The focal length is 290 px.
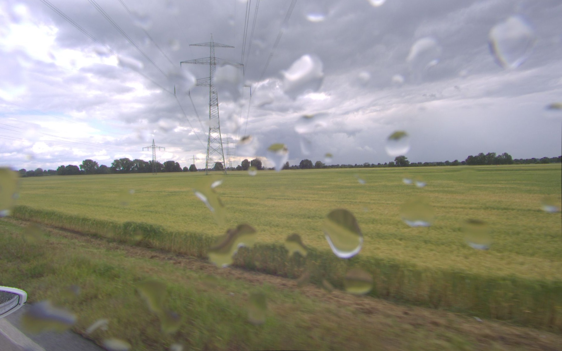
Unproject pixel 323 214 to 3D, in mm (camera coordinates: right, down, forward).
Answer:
(1932, 1477, 13160)

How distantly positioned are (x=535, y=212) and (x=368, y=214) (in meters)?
7.63

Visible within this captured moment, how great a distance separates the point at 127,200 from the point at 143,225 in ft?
45.5

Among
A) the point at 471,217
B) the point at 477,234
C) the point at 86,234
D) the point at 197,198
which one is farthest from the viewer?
the point at 197,198

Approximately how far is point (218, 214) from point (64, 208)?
8079mm

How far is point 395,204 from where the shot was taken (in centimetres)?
1715

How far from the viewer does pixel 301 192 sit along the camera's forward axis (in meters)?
28.8

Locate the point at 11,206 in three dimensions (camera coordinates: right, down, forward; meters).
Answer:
(-16.14, 1.48, 17.19)

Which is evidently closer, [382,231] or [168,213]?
[382,231]

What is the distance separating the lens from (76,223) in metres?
12.2

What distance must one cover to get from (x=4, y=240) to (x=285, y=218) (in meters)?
8.68

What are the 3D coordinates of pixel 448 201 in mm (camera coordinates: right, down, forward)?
(10564, 1256, 18116)

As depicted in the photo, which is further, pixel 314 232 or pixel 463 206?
pixel 463 206

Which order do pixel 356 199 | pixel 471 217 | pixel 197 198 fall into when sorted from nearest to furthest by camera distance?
1. pixel 471 217
2. pixel 356 199
3. pixel 197 198

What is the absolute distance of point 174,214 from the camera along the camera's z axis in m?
13.5

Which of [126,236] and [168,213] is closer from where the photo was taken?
[126,236]

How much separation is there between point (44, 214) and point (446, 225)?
18.1 meters

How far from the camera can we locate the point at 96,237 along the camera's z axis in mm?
10560

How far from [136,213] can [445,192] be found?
78.0 ft

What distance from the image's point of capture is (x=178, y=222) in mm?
10884

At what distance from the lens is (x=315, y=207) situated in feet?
51.9

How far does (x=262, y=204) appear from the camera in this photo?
17358mm

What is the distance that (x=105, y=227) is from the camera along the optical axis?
35.6 ft
